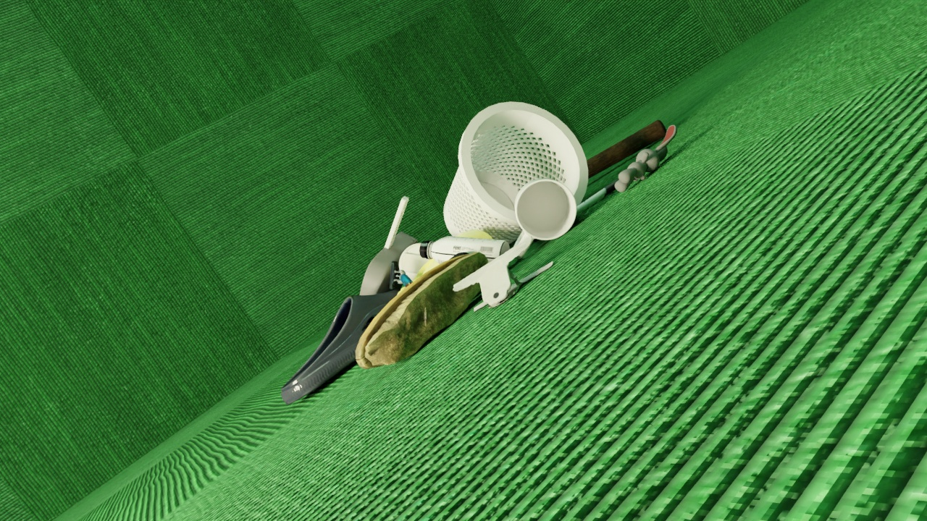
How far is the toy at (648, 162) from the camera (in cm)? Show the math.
Edge pixels: (613, 185), (676, 132)
Real size ≈ 10.1 cm
Size in the image = √((676 - 613)² + (185 - 132)²) = 82 px
Focal length ≈ 660 px
Depth = focal length · real size / size in the image = 660 · 10.1 / 82 = 81.3 cm
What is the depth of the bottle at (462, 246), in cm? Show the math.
Edge pixels: (419, 251), (509, 244)
Real size ≈ 11.5 cm
Size in the image = √((509 - 419)² + (251 - 244)²) = 90 px
Depth = focal length · real size / size in the image = 660 · 11.5 / 90 = 84.3 cm
